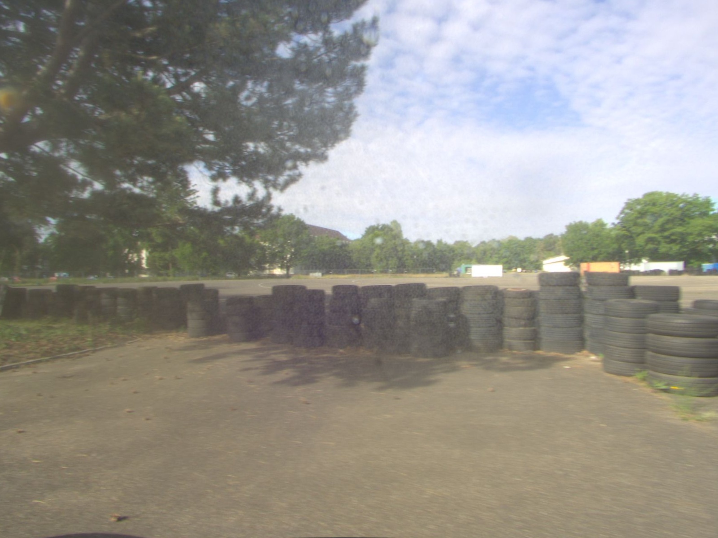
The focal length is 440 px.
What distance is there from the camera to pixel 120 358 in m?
7.39

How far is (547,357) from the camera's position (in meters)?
7.11

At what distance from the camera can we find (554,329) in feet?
24.2

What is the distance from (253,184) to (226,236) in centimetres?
193

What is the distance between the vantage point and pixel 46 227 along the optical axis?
9.46 meters

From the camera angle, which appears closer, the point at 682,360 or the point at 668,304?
the point at 682,360

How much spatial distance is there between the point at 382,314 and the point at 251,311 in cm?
299

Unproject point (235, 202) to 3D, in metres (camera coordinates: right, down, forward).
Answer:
(-3.63, -1.88, 12.79)

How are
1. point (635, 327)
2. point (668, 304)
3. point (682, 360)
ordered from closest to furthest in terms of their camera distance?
point (682, 360) → point (635, 327) → point (668, 304)

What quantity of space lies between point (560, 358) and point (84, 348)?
845 centimetres

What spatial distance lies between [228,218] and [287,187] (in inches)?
108

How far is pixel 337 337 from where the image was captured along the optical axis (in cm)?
843

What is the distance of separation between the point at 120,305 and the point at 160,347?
5.39 meters

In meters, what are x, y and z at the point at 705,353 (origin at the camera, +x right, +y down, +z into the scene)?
(3.66, 0.87, 4.80)

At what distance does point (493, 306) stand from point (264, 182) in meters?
5.93

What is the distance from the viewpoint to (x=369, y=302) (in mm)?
8253

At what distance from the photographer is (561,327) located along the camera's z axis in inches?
288

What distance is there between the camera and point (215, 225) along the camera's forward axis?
11846 mm

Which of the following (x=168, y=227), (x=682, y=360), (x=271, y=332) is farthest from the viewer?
(x=168, y=227)

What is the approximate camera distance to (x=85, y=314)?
10.9m

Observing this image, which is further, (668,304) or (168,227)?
(168,227)

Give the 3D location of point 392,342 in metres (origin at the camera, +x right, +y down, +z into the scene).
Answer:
(0.57, 1.22, 7.59)

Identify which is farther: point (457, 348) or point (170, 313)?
point (170, 313)
